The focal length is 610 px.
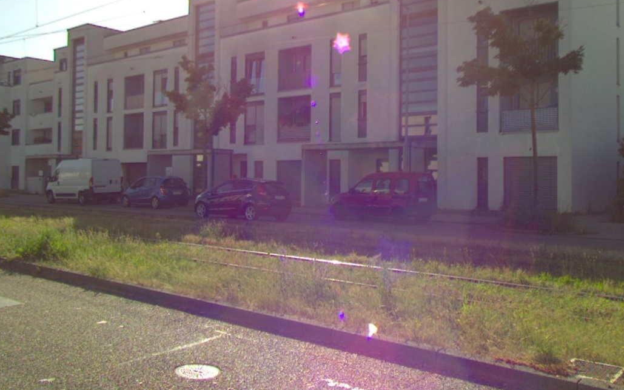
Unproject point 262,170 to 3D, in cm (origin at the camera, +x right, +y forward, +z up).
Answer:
(-286, 3498, 140)

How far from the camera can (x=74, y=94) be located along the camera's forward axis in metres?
48.7

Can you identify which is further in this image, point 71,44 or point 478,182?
point 71,44

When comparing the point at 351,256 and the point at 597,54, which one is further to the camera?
the point at 597,54

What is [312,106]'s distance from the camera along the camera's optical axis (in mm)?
32494

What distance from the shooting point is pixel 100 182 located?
108 ft

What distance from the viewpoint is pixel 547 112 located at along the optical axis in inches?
969

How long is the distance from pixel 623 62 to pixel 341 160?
49.4ft

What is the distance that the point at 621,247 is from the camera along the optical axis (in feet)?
45.2

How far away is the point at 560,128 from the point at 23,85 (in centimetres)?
5015

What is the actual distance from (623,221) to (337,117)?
49.5 ft

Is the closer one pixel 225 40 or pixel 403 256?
pixel 403 256

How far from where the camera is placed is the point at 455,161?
89.0 ft

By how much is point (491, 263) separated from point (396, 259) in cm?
164

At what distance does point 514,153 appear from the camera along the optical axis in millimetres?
25400

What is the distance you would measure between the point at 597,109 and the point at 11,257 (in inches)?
977

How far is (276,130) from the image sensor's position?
1348 inches

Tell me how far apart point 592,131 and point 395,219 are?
1144 centimetres

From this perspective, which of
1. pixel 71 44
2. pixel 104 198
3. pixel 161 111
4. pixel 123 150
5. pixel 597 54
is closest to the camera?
pixel 597 54

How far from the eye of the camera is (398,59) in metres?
29.1

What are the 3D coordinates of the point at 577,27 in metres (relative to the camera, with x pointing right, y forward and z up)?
(10.85, 24.33, 6.66)

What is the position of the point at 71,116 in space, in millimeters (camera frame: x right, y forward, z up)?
(-19579, 49158, 6216)

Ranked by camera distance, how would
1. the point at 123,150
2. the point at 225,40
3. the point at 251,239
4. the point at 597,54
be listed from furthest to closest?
the point at 123,150 > the point at 225,40 > the point at 597,54 > the point at 251,239
